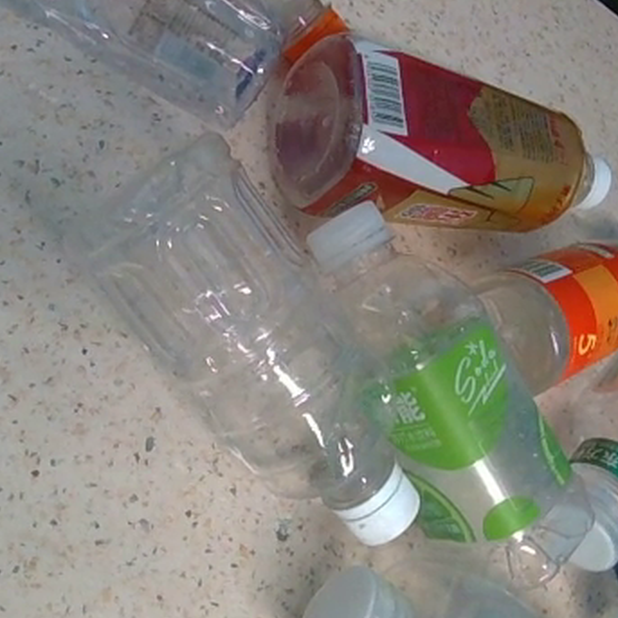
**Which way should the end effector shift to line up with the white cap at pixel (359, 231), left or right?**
Right.

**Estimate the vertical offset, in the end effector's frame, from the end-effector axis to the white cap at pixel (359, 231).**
Down 1.4in.

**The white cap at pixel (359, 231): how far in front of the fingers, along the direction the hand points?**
About 7.5in.

